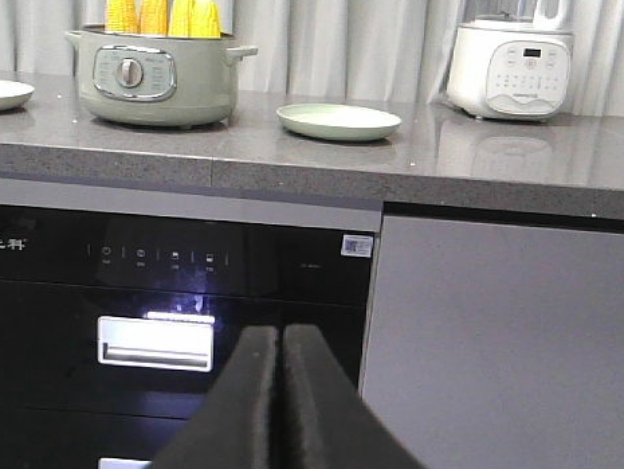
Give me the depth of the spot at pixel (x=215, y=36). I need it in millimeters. Looks like 1059 millimeters.
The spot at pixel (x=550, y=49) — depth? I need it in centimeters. Roughly 123.3 centimeters from the viewpoint.
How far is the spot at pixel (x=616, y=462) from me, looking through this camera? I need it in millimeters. The depth is 1033 millimeters.
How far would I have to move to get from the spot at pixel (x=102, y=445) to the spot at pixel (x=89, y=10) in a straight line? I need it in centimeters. The distance is about 90.5 centimeters.
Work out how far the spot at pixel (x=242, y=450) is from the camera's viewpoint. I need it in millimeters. About 78 millimeters.
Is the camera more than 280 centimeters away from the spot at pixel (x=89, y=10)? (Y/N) N
